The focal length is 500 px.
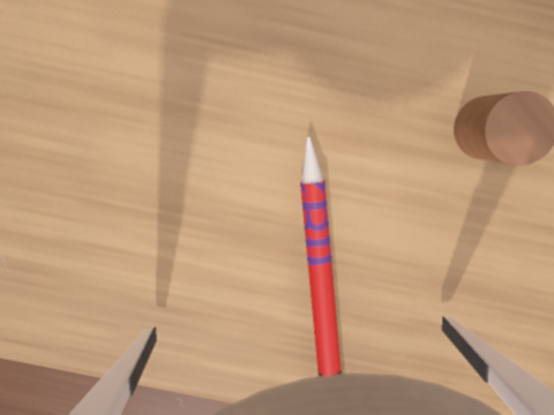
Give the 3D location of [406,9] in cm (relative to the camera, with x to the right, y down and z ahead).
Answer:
(3.6, -5.5, 13.9)

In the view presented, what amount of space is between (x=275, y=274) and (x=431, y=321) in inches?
1.97

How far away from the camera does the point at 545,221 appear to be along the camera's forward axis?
0.15 m

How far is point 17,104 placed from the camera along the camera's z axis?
14.0cm

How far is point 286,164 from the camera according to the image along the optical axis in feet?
0.47

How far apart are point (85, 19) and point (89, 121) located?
0.03m

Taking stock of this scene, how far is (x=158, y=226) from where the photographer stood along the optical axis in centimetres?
14.7

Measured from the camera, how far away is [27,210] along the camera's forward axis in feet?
0.48

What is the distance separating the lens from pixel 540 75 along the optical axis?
142 millimetres

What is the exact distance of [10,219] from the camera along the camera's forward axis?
5.73 inches

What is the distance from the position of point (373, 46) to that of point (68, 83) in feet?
0.28

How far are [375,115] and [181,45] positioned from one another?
5.8 centimetres

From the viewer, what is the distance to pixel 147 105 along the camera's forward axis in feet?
0.46

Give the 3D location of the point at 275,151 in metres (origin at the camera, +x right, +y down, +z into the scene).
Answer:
(-0.001, -0.016, 0.144)
